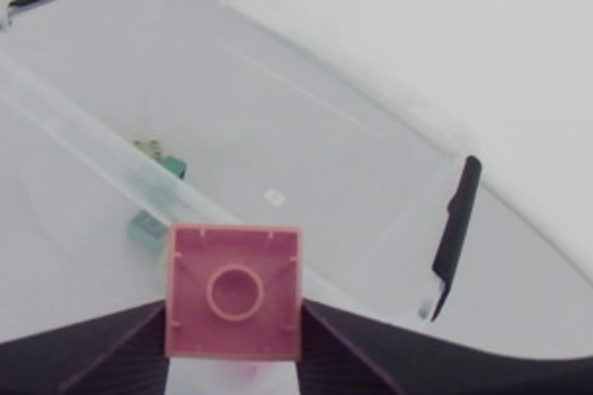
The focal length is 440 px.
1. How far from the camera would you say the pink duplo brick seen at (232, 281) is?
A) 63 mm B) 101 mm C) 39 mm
B
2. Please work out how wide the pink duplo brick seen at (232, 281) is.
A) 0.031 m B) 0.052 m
A
